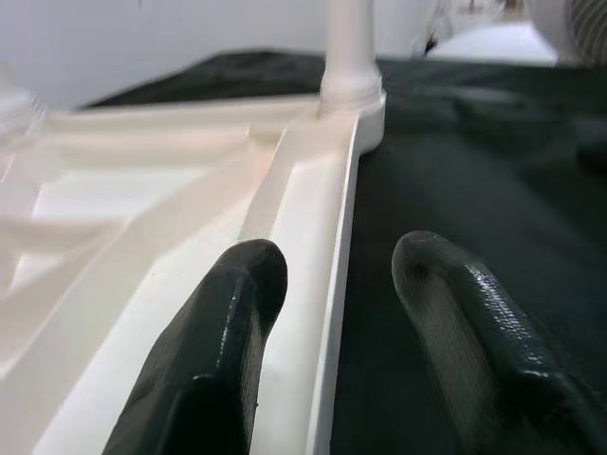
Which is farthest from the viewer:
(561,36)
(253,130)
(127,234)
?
(561,36)

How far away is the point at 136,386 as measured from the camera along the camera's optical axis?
0.197ft

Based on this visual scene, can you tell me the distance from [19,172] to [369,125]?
0.267 meters

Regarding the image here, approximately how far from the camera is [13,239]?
23.0 centimetres

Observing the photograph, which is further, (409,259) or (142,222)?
(142,222)

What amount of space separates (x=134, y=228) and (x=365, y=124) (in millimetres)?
182

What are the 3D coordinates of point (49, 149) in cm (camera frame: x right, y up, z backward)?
(-21.0, 6.3, -31.2)

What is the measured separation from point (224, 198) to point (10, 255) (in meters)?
0.129

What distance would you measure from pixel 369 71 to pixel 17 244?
0.265 meters

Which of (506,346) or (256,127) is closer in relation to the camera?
(506,346)

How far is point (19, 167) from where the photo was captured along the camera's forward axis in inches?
11.42

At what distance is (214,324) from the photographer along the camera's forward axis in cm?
6.3

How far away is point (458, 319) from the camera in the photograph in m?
0.067

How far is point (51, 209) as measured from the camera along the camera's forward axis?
271 millimetres

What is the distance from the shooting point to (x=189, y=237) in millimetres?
236

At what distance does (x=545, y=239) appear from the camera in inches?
8.01

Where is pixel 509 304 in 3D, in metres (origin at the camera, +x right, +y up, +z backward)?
(0.034, -0.013, -0.064)

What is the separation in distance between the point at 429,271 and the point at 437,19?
1127mm

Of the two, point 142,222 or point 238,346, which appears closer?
point 238,346

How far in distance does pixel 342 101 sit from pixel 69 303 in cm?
22.2

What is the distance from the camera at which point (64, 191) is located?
0.295 metres

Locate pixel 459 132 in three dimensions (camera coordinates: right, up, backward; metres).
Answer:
(0.123, 0.077, -0.314)

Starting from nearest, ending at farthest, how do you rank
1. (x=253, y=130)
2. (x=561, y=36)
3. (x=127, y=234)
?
(x=127, y=234)
(x=253, y=130)
(x=561, y=36)
